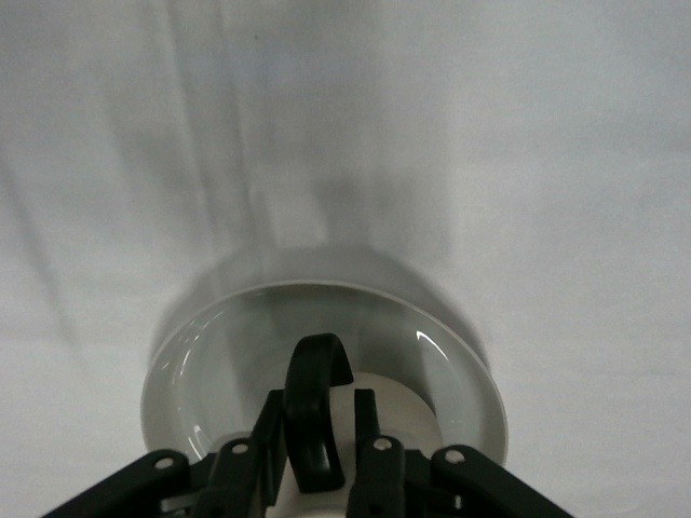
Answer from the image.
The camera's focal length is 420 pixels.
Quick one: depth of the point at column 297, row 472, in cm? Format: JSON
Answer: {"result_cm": 13}
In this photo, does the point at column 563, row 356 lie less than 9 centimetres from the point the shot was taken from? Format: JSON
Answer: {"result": false}
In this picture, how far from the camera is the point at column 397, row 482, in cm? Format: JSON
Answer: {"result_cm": 9}
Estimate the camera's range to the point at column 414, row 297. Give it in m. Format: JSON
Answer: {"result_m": 0.19}
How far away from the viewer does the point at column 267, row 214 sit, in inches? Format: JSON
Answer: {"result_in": 7}
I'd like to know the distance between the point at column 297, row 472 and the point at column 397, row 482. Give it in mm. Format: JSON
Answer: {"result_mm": 50}
